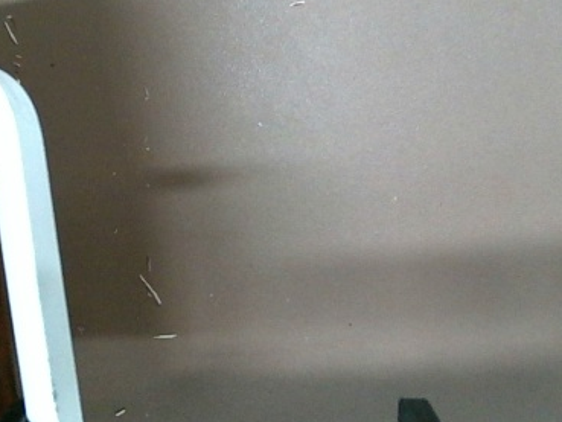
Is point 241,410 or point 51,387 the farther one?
point 241,410

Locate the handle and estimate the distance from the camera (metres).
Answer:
[29,274], 0.128 metres

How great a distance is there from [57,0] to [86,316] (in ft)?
0.50

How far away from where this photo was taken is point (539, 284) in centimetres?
26.1

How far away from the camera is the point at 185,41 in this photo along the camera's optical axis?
0.875 feet

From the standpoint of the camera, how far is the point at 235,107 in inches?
10.54

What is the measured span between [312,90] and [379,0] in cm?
4.8

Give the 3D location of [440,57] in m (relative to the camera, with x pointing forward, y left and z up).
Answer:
(0.253, -0.068, 0.066)

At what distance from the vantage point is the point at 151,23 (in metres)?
0.27

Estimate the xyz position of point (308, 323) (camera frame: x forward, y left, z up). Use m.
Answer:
(0.277, -0.012, -0.052)

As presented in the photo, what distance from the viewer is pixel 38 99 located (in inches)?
11.02

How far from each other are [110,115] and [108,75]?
19 millimetres

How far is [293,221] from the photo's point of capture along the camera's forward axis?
0.27m

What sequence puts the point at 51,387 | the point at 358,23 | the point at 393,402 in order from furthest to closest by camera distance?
the point at 393,402, the point at 358,23, the point at 51,387

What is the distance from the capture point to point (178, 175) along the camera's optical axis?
0.28 metres

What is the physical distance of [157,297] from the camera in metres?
0.28

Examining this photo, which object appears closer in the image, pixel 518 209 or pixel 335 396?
pixel 518 209
